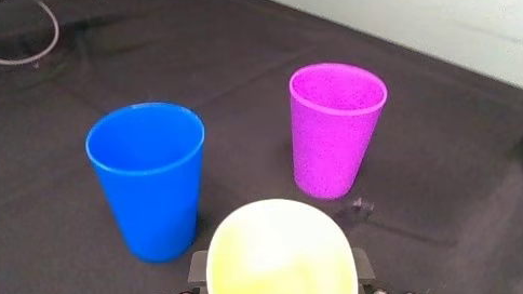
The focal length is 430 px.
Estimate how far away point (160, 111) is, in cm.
26.0
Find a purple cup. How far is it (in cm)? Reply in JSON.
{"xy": [336, 131], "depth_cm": 26.5}
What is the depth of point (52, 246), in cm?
27.1
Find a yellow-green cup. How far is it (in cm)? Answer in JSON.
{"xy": [281, 281], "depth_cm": 18.3}
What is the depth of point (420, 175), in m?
0.34
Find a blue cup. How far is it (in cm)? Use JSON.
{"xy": [148, 178], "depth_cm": 21.1}
